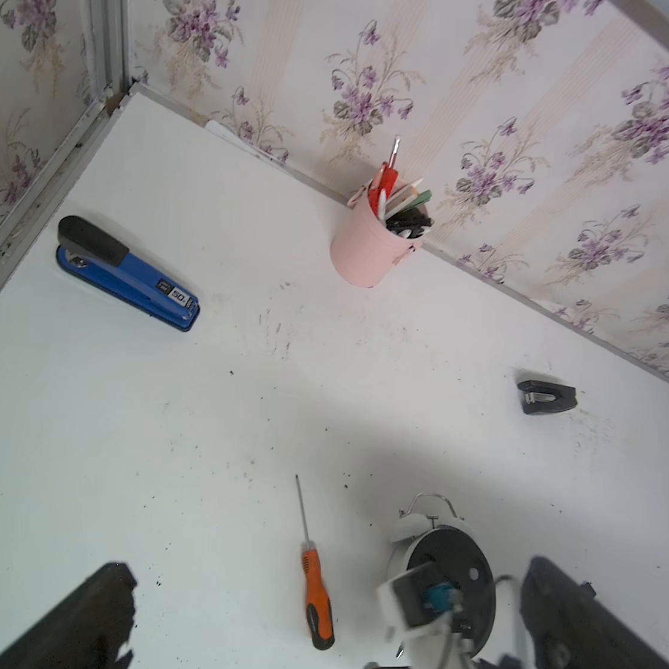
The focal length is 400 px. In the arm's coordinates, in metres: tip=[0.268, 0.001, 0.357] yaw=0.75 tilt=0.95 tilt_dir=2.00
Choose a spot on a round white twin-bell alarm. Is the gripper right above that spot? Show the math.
Round white twin-bell alarm: at (469, 556)
Spot straight below the gripper: (183, 549)
Gap right in the picture ≈ 0.300 m
Gap up in the picture ≈ -0.011 m
Picture right, in the arm's axes = (cos(yaw), sin(yaw)) = (cos(0.75), sin(0.75)) = (0.732, 0.682)
Picture up, in the arm's axes = (-sin(yaw), cos(yaw)) = (-0.682, 0.732)
Move = gap right × picture right + gap up × picture up = 0.300 × (0.732, 0.682) + (-0.011) × (-0.682, 0.732) = (0.227, 0.197) m
Goal = tip + move = (0.268, 0.001) + (0.227, 0.197) = (0.495, 0.198) m
Distance to move = √(0.227² + 0.197²) = 0.301 m
Lined up (within 0.02 m)? 0.301 ≥ 0.02, so no
